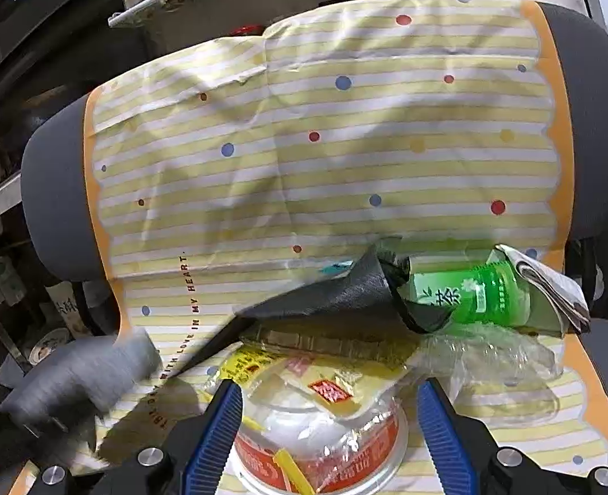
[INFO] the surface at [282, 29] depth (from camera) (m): 0.319
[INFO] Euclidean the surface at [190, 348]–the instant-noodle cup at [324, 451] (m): 0.268
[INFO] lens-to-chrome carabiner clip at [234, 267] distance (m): Chrome carabiner clip not visible.
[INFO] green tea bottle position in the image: [472, 297]
